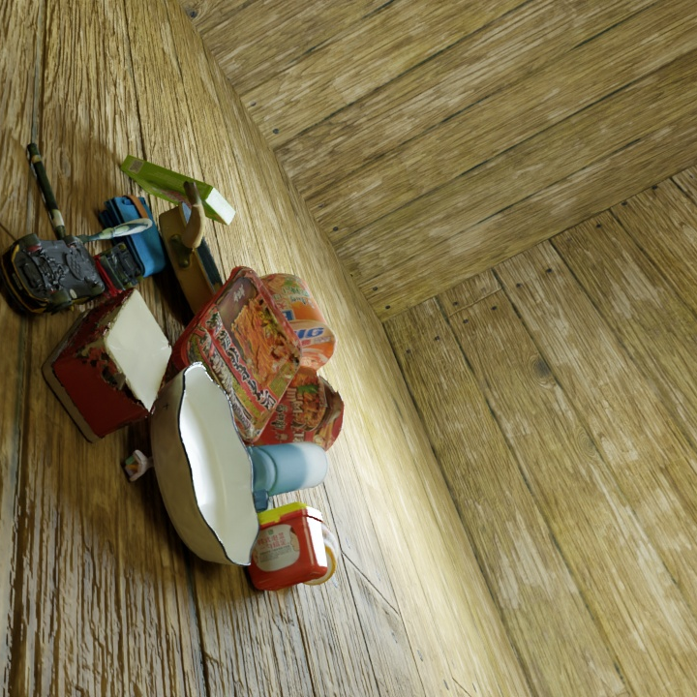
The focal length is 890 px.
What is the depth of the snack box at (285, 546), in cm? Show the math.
Opposite edges: (289, 503), (289, 587)
Real span across the view ≈ 9.3 cm
Span in the image = 587 − 503 = 84 px
Distance = focal length × real span ÷ span in the image = 890 × 9.3 ÷ 84 = 98.5 cm
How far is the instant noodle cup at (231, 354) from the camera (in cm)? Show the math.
Opposite edges: (200, 310), (283, 396)
Real span across the view ≈ 14.9 cm
Span in the image = √((283 − 200)² + (396 − 310)²) = 120 px
Distance = focal length × real span ÷ span in the image = 890 × 14.9 ÷ 120 = 110.5 cm
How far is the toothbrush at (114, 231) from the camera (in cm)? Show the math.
Opposite edges: (78, 241), (153, 222)
Real span across the view ≈ 8.8 cm
Span in the image = √((153 − 78)² + (241 − 222)²) = 77 px
Distance = focal length × real span ÷ span in the image = 890 × 8.8 ÷ 77 = 101.7 cm
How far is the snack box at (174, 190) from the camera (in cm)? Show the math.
Opposite edges: (120, 166), (235, 211)
Real span across the view ≈ 17.5 cm
Span in the image = √((235 − 120)² + (211 − 166)²) = 123 px
Distance = focal length × real span ÷ span in the image = 890 × 17.5 ÷ 123 = 126.6 cm
